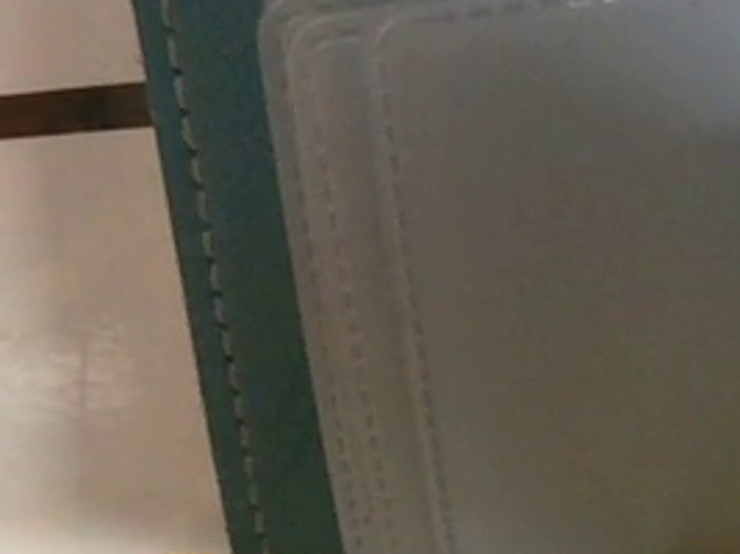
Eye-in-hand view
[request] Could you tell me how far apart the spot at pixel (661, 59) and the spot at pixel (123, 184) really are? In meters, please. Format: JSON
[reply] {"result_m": 0.048}
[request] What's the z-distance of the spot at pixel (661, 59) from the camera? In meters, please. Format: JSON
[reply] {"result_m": 0.073}
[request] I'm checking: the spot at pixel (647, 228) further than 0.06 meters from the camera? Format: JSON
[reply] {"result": true}
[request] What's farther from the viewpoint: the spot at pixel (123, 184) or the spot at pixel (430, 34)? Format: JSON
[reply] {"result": "spot at pixel (123, 184)"}
